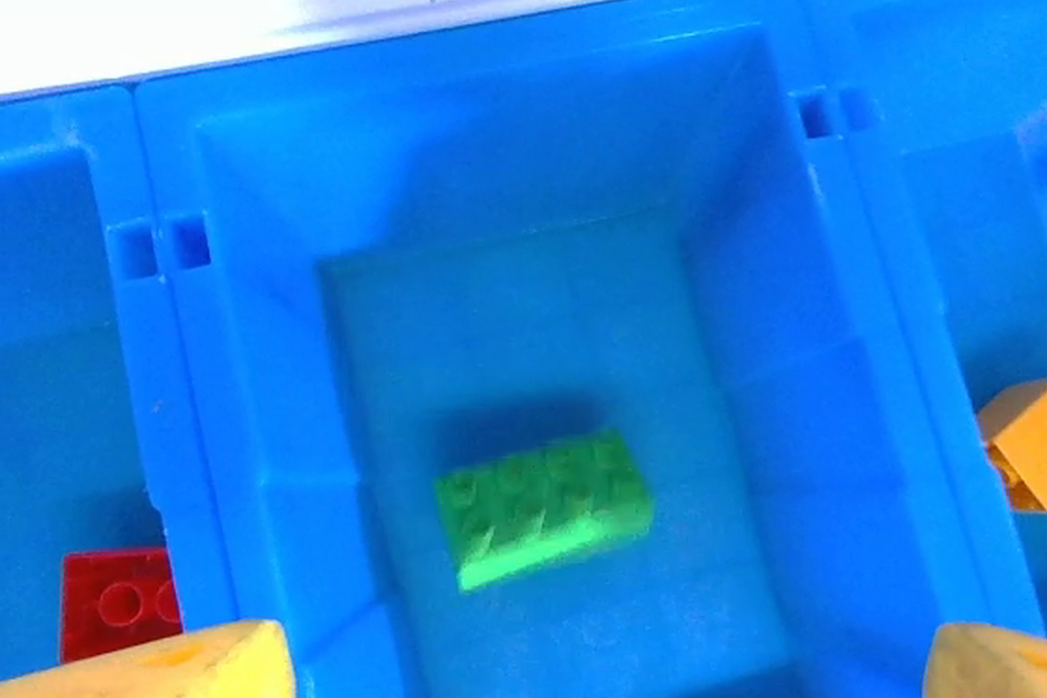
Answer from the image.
- If the photo were rotated 180 degrees, which side of the green brick at (545, 506) would the red brick at (118, 597) be on, left or right?
= right
- To grab the green brick at (545, 506) from the side while staying clear of the red brick at (118, 597), approach from its left or right side, camera's view?
= right
